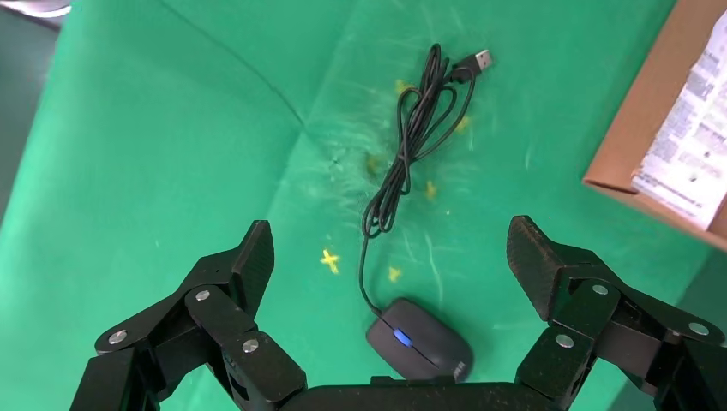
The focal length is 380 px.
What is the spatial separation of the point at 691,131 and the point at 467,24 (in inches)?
9.52

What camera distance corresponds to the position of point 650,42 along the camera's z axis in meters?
0.320

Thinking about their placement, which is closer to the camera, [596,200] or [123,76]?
[123,76]

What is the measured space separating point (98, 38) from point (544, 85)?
325 mm

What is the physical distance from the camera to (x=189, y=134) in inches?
10.14

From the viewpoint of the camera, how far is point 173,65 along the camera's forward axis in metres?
0.245

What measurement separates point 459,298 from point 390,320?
0.069m

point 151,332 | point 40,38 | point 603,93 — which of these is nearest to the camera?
point 151,332

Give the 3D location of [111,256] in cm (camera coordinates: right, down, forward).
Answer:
(-18.3, 3.4, 26.7)

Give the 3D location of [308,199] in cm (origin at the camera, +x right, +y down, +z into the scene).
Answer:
(-4.4, -0.8, 28.8)

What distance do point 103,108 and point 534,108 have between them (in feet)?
1.053

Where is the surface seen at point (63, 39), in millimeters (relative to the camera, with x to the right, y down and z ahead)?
(-188, -106, 230)

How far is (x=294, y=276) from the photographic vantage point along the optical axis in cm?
30.2

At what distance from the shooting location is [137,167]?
0.839 ft

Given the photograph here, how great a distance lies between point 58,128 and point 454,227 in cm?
29.6

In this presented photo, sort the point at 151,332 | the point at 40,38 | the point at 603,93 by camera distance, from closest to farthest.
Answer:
the point at 151,332
the point at 40,38
the point at 603,93

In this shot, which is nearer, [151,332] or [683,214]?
[151,332]

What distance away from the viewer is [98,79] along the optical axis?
9.34 inches

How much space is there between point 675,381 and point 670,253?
15.32 inches

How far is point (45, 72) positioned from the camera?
0.774 ft

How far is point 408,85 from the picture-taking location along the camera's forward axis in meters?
0.283

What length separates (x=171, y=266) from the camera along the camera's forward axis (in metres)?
0.278
